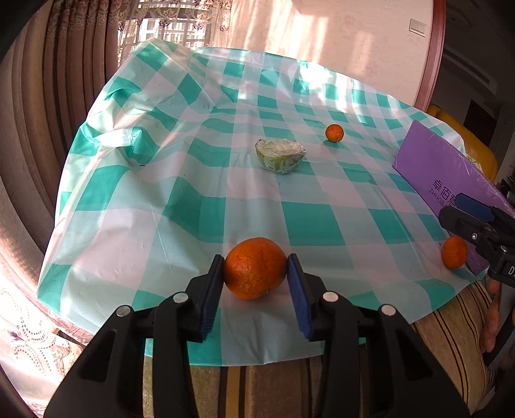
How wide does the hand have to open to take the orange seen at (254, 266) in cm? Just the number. 3.8
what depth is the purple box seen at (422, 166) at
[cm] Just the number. 26.2
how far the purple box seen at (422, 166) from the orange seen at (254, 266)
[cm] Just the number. 36.3
